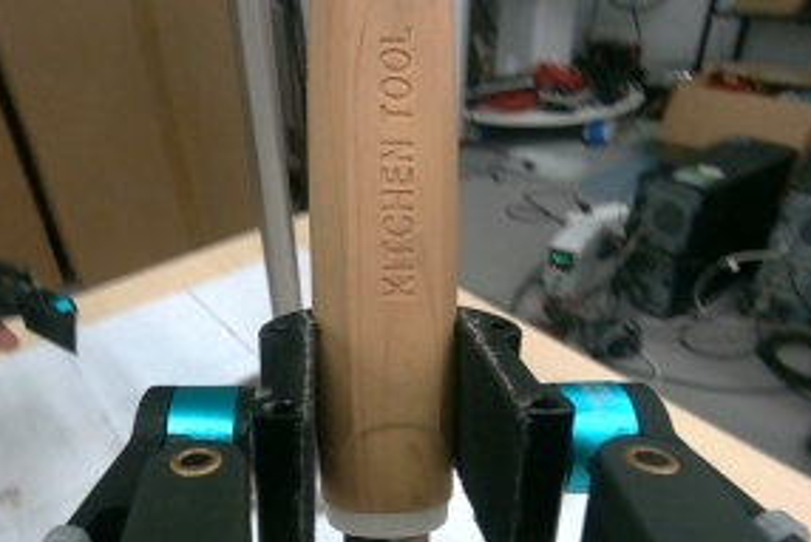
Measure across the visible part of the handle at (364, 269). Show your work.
Physical span: about 2.3 cm
Edge pixels: (313, 269), (457, 269)
Span in pixels = 457 - 313 = 144 px
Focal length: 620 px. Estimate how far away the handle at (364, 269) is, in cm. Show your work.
Distance from the camera = focal length * physical span / span in pixels = 620 * 2.3 / 144 = 9.9 cm
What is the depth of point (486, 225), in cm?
211.7
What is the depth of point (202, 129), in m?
1.924
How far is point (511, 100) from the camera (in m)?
2.715
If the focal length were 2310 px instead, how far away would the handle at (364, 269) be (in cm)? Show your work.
Distance from the camera = focal length * physical span / span in pixels = 2310 * 2.3 / 144 = 36.9 cm
